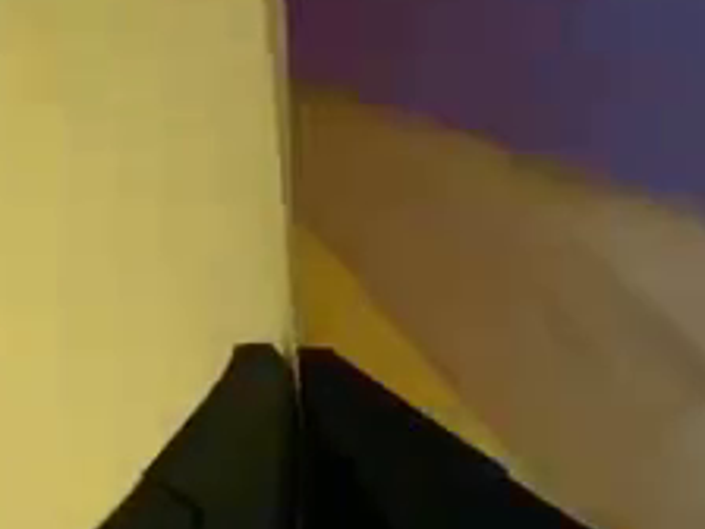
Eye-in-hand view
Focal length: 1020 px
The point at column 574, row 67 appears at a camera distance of six inches.
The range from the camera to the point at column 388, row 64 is seven inches.
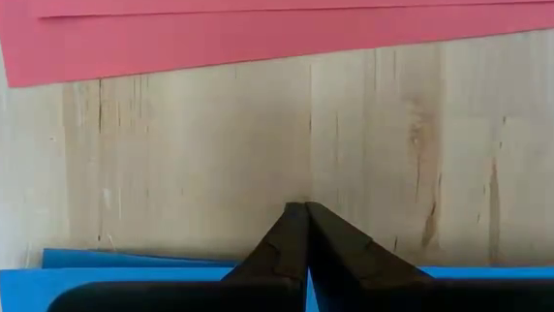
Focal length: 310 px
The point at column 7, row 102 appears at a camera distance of four inches.
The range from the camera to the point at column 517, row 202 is four inches.
